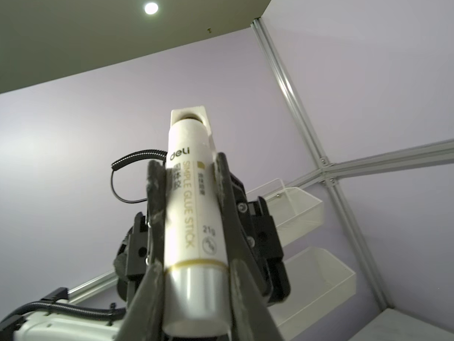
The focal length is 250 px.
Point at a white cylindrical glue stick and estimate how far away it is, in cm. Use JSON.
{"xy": [197, 308], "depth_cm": 7.0}
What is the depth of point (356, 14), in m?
0.583
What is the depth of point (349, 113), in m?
0.690
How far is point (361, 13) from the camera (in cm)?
57.1
